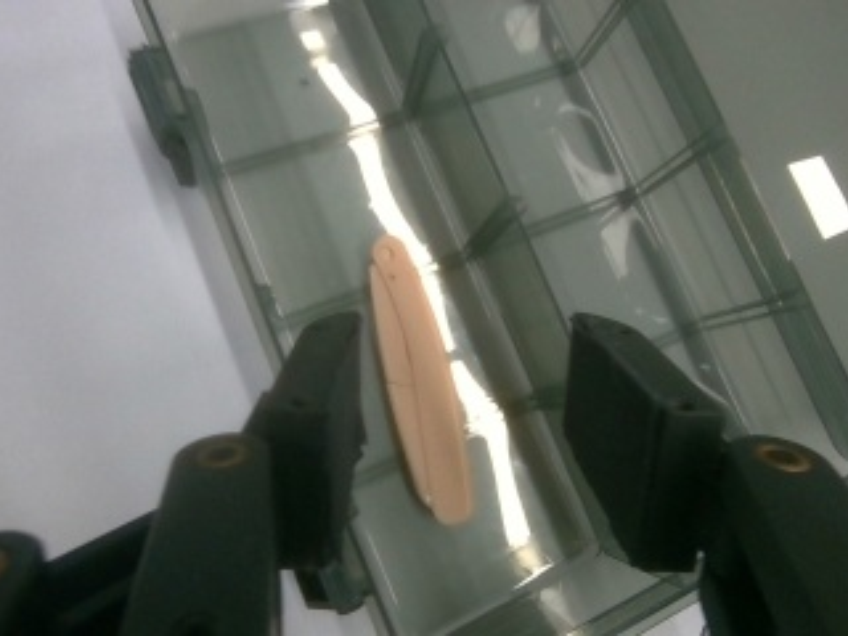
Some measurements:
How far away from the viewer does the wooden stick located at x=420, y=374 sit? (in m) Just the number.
0.16
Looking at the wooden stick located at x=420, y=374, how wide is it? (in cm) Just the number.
2
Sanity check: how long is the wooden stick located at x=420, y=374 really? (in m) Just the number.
0.08
